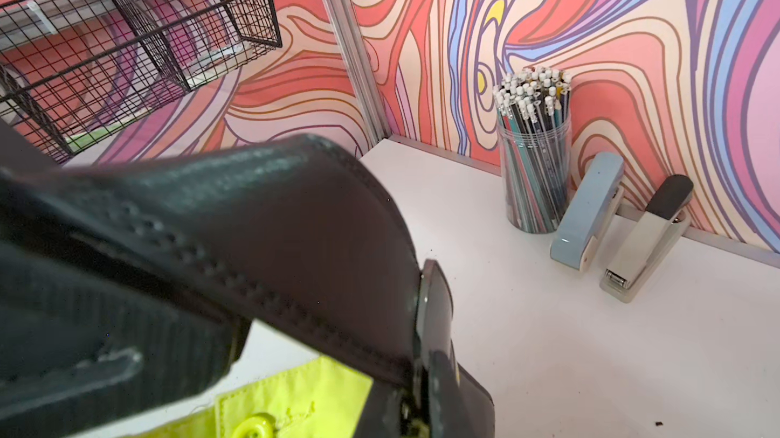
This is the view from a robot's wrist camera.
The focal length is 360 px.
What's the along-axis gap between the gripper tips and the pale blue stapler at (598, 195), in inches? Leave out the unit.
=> 12.5
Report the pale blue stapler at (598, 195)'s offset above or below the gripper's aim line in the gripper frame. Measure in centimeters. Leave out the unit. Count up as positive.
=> -13.7
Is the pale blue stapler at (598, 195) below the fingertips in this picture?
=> no
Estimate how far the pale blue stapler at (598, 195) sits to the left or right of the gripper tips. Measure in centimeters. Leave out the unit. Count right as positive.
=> 21.2
